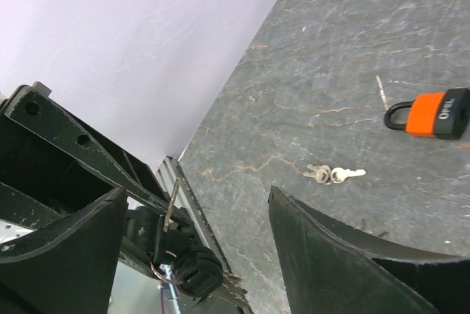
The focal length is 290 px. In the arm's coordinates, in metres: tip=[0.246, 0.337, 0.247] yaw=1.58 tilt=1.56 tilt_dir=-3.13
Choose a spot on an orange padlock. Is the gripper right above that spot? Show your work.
Orange padlock: pixel (440, 110)
Going straight down, the gripper lands at: (406, 278)
Error right in the picture ~ 0.094 m
Error up in the picture ~ 0.122 m
Picture right, in the arm's axes = (cos(yaw), sin(yaw)) = (cos(1.58), sin(1.58)) = (-0.009, 1.000)
Picture up, in the arm's axes = (-sin(yaw), cos(yaw)) = (-1.000, -0.009)
Move = error right * picture right + error up * picture up = 0.094 * (-0.009, 1.000) + 0.122 * (-1.000, -0.009) = (-0.123, 0.093) m
Target = tip + move = (0.246, 0.337) + (-0.123, 0.093) = (0.123, 0.430) m
Length of the move = sqrt((-0.123)**2 + 0.093**2) = 0.154 m
Lined up (within 0.02 m)? 0.154 >= 0.02, so no
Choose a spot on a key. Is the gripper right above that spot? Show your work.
Key: pixel (340, 174)
Going straight down, the gripper lands at: (406, 278)
Error right in the picture ~ -0.022 m
Error up in the picture ~ 0.126 m
Picture right, in the arm's axes = (cos(yaw), sin(yaw)) = (cos(1.58), sin(1.58)) = (-0.009, 1.000)
Picture up, in the arm's axes = (-sin(yaw), cos(yaw)) = (-1.000, -0.009)
Move = error right * picture right + error up * picture up = -0.022 * (-0.009, 1.000) + 0.126 * (-1.000, -0.009) = (-0.126, -0.023) m
Target = tip + move = (0.246, 0.337) + (-0.126, -0.023) = (0.120, 0.314) m
Length of the move = sqrt((-0.126)**2 + (-0.023)**2) = 0.128 m
Lined up (within 0.02 m)? 0.128 >= 0.02, so no
